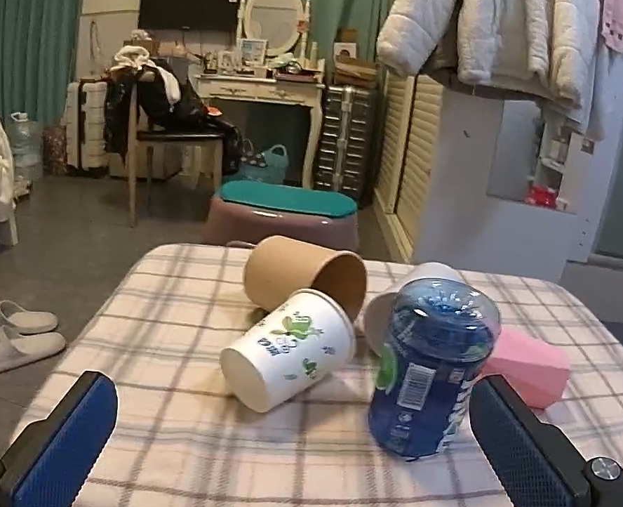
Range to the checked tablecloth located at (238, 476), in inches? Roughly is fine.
9 in

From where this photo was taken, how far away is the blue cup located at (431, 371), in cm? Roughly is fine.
24 cm

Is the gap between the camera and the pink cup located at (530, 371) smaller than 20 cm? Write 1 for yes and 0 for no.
0

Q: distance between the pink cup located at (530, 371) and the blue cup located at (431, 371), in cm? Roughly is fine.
12 cm

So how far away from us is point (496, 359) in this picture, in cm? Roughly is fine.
30 cm

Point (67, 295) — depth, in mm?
1286 mm

